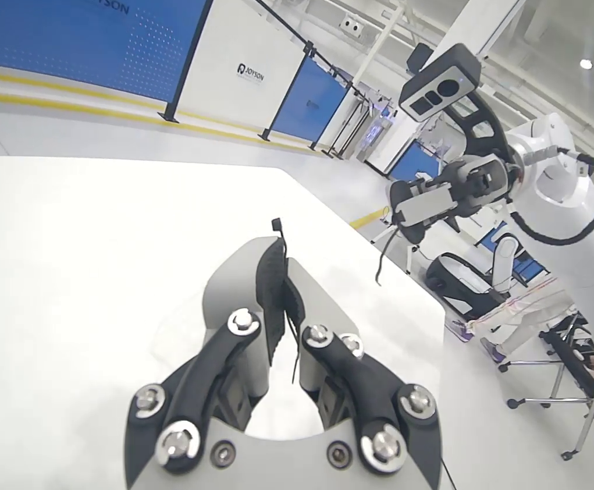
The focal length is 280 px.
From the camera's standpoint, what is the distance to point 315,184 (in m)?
3.164

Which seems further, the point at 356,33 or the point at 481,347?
the point at 356,33

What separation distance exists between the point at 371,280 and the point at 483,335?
7.401ft

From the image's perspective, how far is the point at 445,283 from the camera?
2387 millimetres

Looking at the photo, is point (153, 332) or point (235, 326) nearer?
point (235, 326)

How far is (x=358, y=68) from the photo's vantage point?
4.595 m

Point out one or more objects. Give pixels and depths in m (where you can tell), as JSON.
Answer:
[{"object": "blue panels", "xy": [70, 27], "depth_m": 1.472}, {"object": "zip tie", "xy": [276, 226]}]

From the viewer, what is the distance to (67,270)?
245 millimetres

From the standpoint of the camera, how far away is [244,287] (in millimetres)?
93

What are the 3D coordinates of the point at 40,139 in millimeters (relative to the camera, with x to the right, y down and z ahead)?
(-1301, -538, 1300)

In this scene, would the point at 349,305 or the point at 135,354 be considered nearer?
the point at 135,354

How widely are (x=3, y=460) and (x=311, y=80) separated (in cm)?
390.6

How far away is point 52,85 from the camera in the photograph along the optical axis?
5.266ft

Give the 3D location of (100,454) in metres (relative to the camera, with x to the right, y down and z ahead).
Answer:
(-0.127, 0.136, 0.159)

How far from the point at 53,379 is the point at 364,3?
6026mm

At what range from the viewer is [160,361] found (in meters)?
0.228

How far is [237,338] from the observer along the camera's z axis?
0.077m

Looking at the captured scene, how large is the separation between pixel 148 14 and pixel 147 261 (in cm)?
223.1
